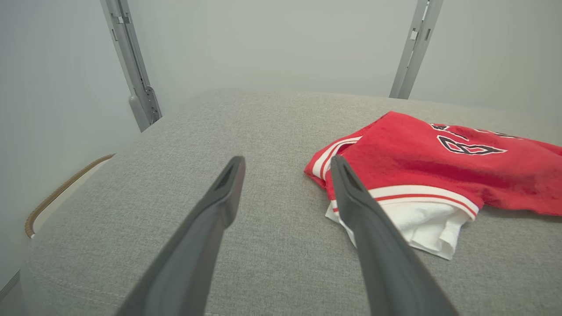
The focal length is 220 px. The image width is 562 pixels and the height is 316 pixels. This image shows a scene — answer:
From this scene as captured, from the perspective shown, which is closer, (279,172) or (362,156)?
(362,156)

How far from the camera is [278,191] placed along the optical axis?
0.820 feet

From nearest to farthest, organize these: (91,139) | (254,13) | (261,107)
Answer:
(261,107), (91,139), (254,13)

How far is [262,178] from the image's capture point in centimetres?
26.4

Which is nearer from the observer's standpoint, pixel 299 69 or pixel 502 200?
pixel 502 200

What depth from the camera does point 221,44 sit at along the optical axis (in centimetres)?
77.7

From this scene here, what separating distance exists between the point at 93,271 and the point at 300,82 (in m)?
0.78

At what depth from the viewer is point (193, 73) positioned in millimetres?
849

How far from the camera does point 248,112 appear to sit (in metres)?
0.41

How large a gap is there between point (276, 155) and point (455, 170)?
204mm

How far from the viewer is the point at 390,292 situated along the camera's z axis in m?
0.05

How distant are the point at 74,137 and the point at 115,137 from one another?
0.497ft

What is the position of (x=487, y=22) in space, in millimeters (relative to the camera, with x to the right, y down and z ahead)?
(666, -414, 649)

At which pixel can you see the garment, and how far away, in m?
[421,166], 0.224 m

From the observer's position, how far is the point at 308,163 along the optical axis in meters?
0.29

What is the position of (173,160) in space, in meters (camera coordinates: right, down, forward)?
(-0.146, 0.013, 0.291)

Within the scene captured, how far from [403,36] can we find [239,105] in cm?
63.1

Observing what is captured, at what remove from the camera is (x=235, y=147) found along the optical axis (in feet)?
1.02
